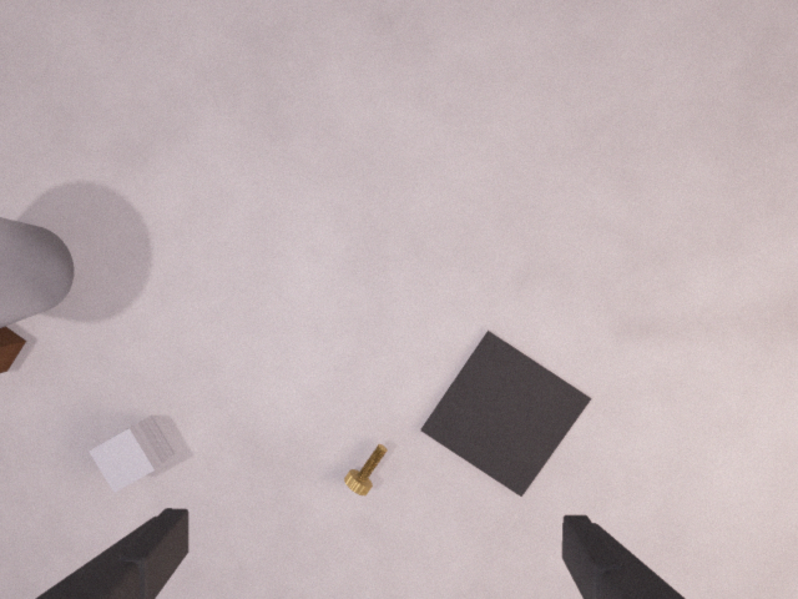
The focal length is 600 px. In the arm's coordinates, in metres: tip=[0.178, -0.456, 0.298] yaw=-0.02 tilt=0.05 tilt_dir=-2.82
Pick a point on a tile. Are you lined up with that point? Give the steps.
Tile: at (505, 413)
Spot straight below the gripper: (410, 351)
Offset right in the picture: about 0.066 m
Offset up in the picture: about -0.040 m
Picture right, in the arm's axes = (cos(yaw), sin(yaw)) = (cos(-0.02), sin(-0.02)) = (1.000, -0.020)
Picture up, in the arm's axes = (-sin(yaw), cos(yaw)) = (0.020, 1.000)
Move = offset right * picture right + offset up * picture up = 0.066 * (1.000, -0.020) + (-0.040) * (0.020, 1.000) = (0.065, -0.041) m
Goal = tip + move = (0.178, -0.456) + (0.065, -0.041) = (0.243, -0.497) m
Length of the move = sqrt(0.065^2 + (-0.041)^2) = 0.077 m
Lined up (within 0.02 m)? 0.077 >= 0.02, so no
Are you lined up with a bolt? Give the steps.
Bolt: at (363, 476)
Spot straight below the gripper: (410, 351)
Offset right in the picture: about -0.030 m
Offset up in the picture: about -0.084 m
Picture right, in the arm's axes = (cos(yaw), sin(yaw)) = (cos(-0.02), sin(-0.02)) = (1.000, -0.020)
Picture up, in the arm's axes = (-sin(yaw), cos(yaw)) = (0.020, 1.000)
Move = offset right * picture right + offset up * picture up = -0.030 * (1.000, -0.020) + (-0.084) * (0.020, 1.000) = (-0.032, -0.083) m
Goal = tip + move = (0.178, -0.456) + (-0.032, -0.083) = (0.146, -0.539) m
Length of the move = sqrt((-0.032)^2 + (-0.083)^2) = 0.089 m
Lined up (within 0.02 m)? 0.089 >= 0.02, so no
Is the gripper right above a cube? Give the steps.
Cube: at (132, 453)
Spot straight below the gripper: (410, 351)
Offset right in the picture: about -0.181 m
Offset up in the picture: about -0.067 m
Picture right, in the arm's axes = (cos(yaw), sin(yaw)) = (cos(-0.02), sin(-0.02)) = (1.000, -0.020)
Picture up, in the arm's axes = (-sin(yaw), cos(yaw)) = (0.020, 1.000)
Move = offset right * picture right + offset up * picture up = -0.181 * (1.000, -0.020) + (-0.067) * (0.020, 1.000) = (-0.182, -0.063) m
Goal = tip + move = (0.178, -0.456) + (-0.182, -0.063) = (-0.004, -0.519) m
Length of the move = sqrt((-0.182)^2 + (-0.063)^2) = 0.193 m
Lined up (within 0.02 m)? 0.193 >= 0.02, so no
